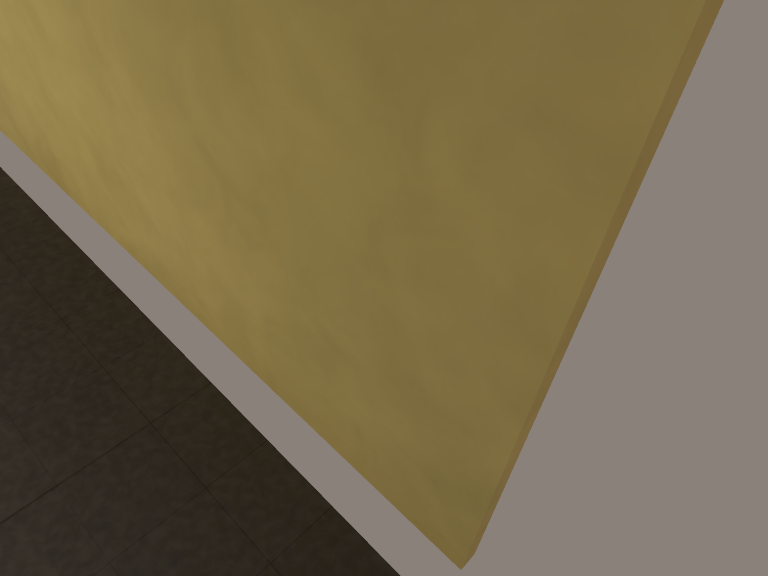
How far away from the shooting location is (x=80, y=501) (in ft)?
7.266

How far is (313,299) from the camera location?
6.232 feet

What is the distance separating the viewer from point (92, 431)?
7.946 feet

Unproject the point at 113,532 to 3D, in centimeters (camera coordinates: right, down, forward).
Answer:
(-98.8, 89.3, 214.2)

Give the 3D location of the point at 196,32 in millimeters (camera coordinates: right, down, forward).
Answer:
(-514, -701, 1609)

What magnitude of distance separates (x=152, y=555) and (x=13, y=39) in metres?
2.423

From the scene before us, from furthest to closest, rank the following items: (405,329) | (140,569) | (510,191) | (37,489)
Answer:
1. (37,489)
2. (140,569)
3. (405,329)
4. (510,191)

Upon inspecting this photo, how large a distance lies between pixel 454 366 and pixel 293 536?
110.0 cm

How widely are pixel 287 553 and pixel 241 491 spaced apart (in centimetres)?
30.7

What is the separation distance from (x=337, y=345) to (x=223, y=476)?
0.827m

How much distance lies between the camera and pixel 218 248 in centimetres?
225.5

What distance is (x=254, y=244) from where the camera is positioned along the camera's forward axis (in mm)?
2010

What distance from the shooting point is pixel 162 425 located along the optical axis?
246.2 centimetres

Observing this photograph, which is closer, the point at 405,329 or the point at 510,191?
the point at 510,191

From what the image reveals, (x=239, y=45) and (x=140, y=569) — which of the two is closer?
(x=239, y=45)

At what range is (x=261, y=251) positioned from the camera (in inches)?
78.67

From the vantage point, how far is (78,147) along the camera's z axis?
2889 mm

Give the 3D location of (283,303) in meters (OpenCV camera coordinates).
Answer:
(-0.356, 0.055, 2.080)

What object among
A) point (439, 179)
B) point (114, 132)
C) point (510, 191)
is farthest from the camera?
point (114, 132)

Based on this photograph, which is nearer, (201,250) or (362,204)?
(362,204)

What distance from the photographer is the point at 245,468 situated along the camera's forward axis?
7.709 ft

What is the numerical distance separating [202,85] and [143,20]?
0.301 meters

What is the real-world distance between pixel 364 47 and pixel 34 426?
214.6cm
